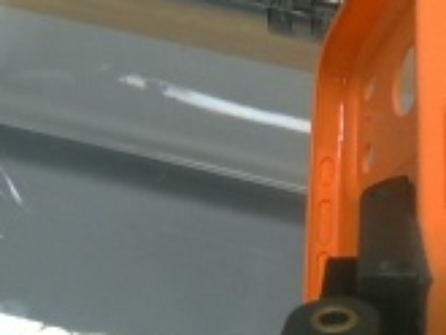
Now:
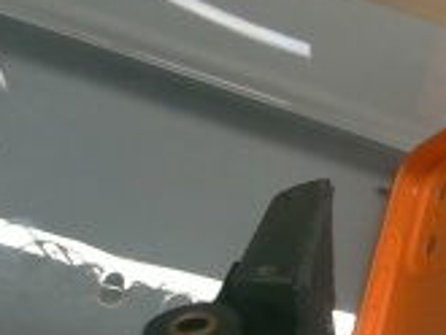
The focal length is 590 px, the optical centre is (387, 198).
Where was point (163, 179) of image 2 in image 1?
[141, 255]
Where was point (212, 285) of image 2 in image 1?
out of view
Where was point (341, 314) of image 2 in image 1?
out of view
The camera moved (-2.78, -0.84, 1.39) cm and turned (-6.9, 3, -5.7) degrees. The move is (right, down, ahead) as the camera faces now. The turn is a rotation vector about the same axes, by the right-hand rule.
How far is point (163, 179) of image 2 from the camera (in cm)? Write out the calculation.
Match in image 1: (141, 255)
Lens distortion: small
Without the rotation = (141, 255) rotated by (6.9, -3, 5.7) degrees = (103, 158)
Parallax in x = 103 - 163 = -60 px
Pixels from centre = 103 - 387 = -284 px
Depth = (focal length * move right - pixels from centre * move ahead) / parallax = (590 * (-2.78) - (-284) * 1.39) / (-60) = (-1640.2 - (-394.76)) / (-60) = -1245.44 / (-60) = 20.8 cm
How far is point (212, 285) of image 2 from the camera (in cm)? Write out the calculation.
Match in image 1: out of view, so can't triangulate
Depth by eye ~ 19.4 cm
